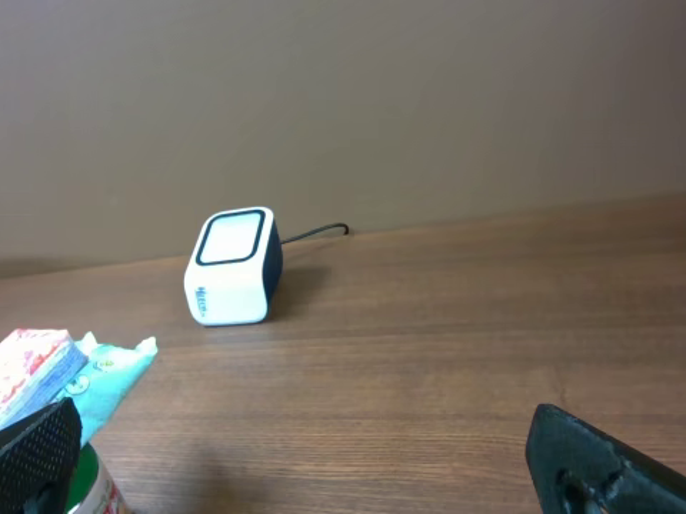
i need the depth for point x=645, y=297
16.0 inches
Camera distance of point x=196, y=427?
14.2 inches
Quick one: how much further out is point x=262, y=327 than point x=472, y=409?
5.6 inches
